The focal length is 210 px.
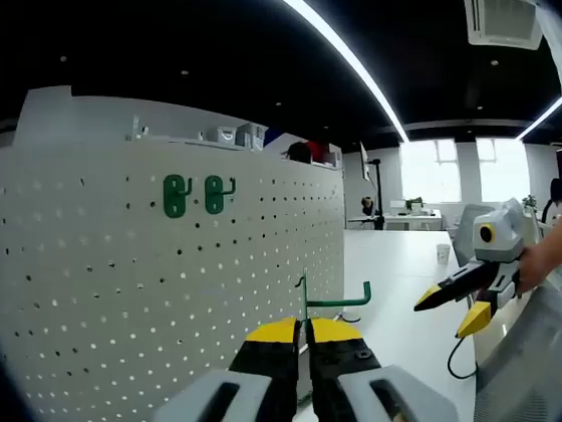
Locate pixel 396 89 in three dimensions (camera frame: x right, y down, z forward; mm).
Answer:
(1969, -2164, 2876)

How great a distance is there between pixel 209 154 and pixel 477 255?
1.281 ft

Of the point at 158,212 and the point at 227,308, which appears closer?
the point at 158,212

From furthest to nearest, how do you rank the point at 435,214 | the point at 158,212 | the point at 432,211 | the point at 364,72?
the point at 432,211
the point at 435,214
the point at 364,72
the point at 158,212

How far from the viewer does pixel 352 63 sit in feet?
6.120

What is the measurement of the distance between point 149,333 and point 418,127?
549.3 centimetres

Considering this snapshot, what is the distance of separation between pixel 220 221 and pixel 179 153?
94 millimetres

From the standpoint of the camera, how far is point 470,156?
12.557 feet

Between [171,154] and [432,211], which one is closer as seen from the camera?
[171,154]

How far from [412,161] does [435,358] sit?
5804 millimetres

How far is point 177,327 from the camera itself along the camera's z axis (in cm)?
19.3

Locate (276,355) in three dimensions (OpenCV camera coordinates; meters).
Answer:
(-0.003, 0.054, 0.067)

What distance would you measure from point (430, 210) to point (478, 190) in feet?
8.113

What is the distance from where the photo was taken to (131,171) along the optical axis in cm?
16.7

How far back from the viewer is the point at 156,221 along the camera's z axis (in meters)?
0.188

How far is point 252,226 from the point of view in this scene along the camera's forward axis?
0.288m

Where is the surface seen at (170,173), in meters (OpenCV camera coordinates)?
(-0.117, -0.040, 0.199)

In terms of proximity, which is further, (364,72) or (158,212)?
(364,72)

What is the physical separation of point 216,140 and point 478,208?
2.689 m

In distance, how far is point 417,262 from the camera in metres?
0.823

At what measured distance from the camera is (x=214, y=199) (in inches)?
9.53

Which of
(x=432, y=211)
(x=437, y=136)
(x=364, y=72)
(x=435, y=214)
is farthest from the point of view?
(x=437, y=136)

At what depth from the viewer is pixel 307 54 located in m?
2.157
